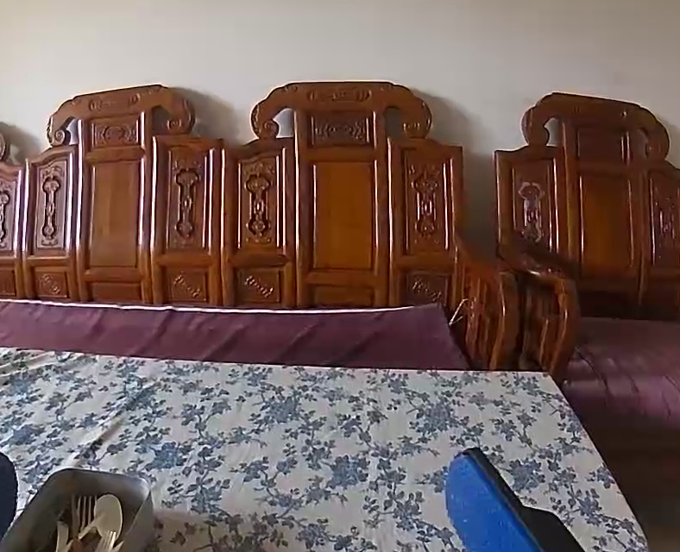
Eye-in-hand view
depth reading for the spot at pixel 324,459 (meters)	0.65
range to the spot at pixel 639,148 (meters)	1.45
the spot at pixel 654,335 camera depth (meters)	1.31
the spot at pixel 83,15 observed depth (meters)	1.48
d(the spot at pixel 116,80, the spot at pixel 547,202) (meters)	1.39
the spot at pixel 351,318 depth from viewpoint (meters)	1.41
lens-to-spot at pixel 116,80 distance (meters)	1.53
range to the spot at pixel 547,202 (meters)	1.49
